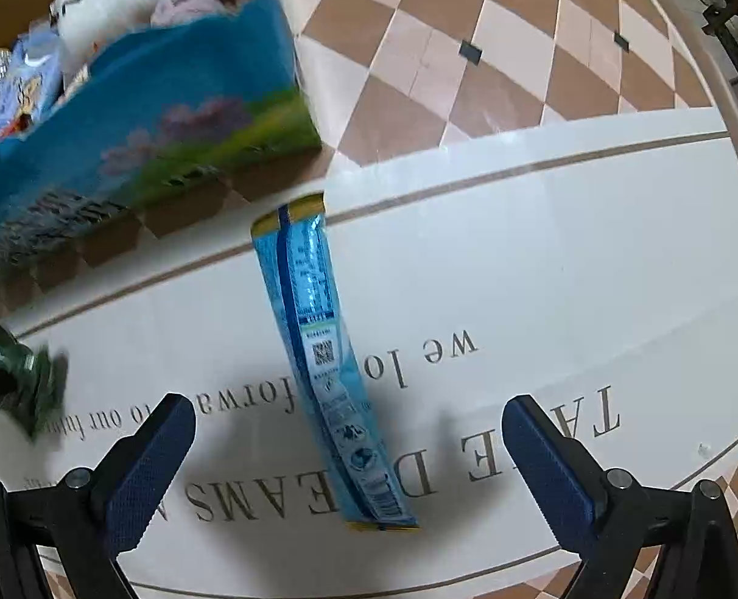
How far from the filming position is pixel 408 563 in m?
0.136

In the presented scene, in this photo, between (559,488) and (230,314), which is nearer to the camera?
(559,488)

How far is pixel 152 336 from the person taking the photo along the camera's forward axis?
14.0 cm

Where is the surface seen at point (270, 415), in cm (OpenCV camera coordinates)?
(-3.8, 4.5, 13.9)

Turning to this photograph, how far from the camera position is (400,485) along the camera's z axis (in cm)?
13.6

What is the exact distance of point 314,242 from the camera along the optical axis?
5.37 inches

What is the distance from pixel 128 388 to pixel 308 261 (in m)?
0.100

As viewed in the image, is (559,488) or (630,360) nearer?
(559,488)

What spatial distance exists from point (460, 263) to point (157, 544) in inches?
7.76

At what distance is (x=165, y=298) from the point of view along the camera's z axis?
14.0cm

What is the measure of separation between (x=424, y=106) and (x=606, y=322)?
111mm

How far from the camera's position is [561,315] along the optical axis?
12.9 centimetres

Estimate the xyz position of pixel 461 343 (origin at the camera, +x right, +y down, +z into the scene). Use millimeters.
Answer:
(33, 16, 132)

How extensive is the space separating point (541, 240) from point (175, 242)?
144mm

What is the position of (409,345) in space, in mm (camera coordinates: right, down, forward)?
(14, 16, 133)

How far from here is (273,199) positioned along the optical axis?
138mm

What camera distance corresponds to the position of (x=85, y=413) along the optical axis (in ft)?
0.468

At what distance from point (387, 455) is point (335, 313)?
58 millimetres

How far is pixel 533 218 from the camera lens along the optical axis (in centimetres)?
12.9

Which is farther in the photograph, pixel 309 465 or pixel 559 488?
pixel 309 465

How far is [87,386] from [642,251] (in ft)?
0.845
